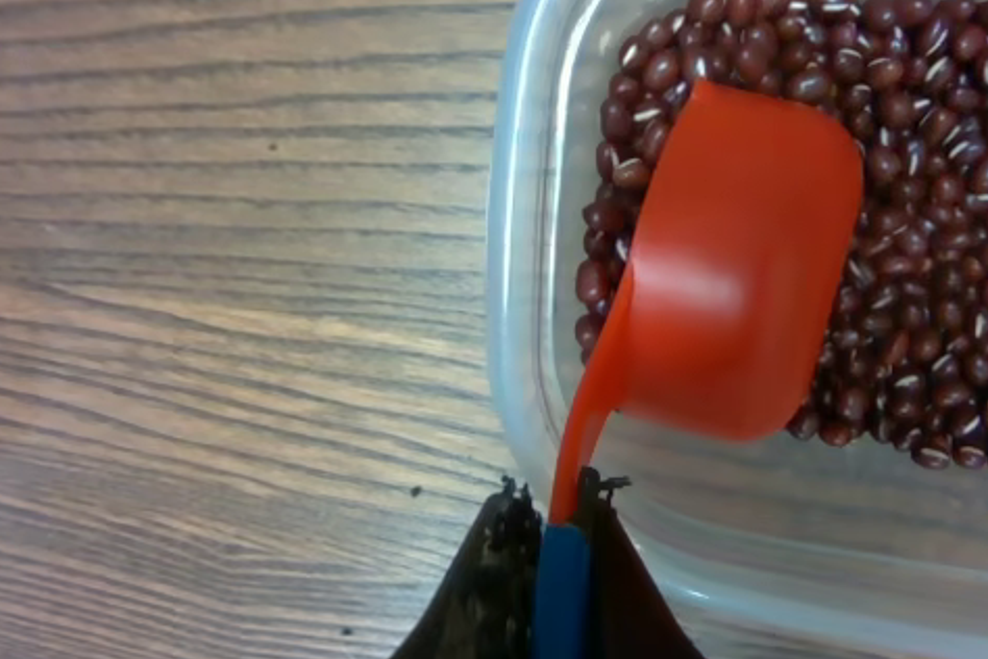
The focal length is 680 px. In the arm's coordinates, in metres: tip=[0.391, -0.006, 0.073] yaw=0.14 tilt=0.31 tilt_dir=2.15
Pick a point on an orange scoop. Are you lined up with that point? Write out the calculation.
Orange scoop: at (705, 355)
Spot straight below the gripper: (611, 373)
Offset right in the picture ≈ 0.021 m
Offset up in the picture ≈ 0.018 m
Picture right, in the arm's axes = (cos(yaw), sin(yaw)) = (cos(0.14), sin(0.14)) = (0.990, 0.140)
Picture up, in the arm's axes = (-sin(yaw), cos(yaw)) = (-0.140, 0.990)
Move = offset right * picture right + offset up * picture up = 0.021 * (0.990, 0.140) + 0.018 * (-0.140, 0.990) = (0.018, 0.021) m
Goal = tip + move = (0.391, -0.006) + (0.018, 0.021) = (0.409, 0.015) m
Distance to move = sqrt(0.018^2 + 0.021^2) = 0.028 m
Lined up (within 0.02 m)? 0.028 >= 0.02, so no
